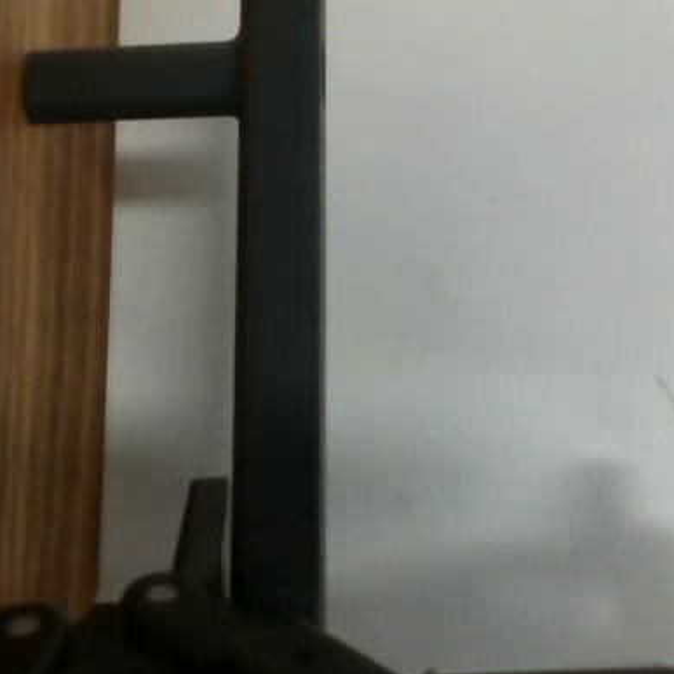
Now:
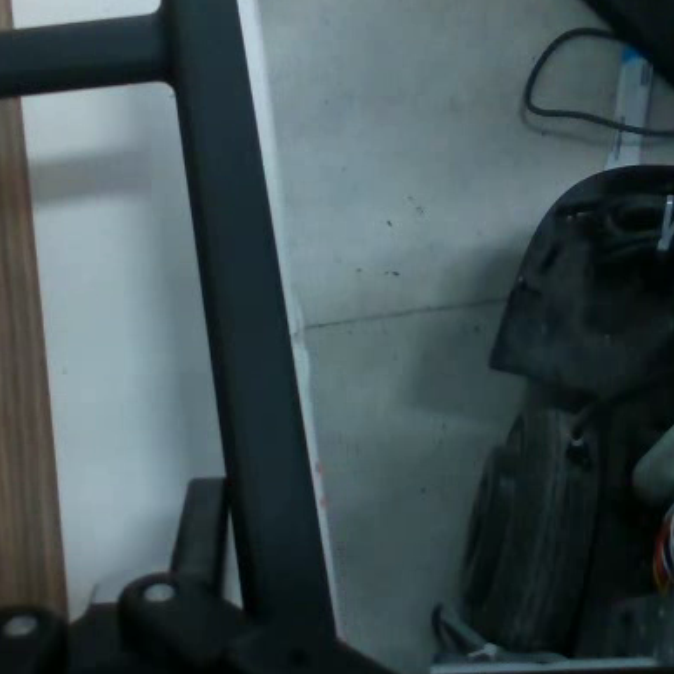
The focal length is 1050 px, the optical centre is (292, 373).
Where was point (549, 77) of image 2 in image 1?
out of view
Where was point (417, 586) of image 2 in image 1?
out of view
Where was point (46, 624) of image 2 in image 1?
on the gripper
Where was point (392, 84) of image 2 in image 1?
out of view
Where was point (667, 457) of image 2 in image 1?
out of view
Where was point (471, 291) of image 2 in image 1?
out of view
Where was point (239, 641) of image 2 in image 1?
on the gripper
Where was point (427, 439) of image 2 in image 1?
out of view
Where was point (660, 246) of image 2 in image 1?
out of view
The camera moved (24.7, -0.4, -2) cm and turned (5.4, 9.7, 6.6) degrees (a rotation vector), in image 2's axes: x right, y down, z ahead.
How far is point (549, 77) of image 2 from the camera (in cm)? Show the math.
Match in image 1: out of view, so can't triangulate
Depth ≈ 84.6 cm
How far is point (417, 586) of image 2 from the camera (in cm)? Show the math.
Match in image 1: out of view, so can't triangulate
Depth ≈ 73.0 cm
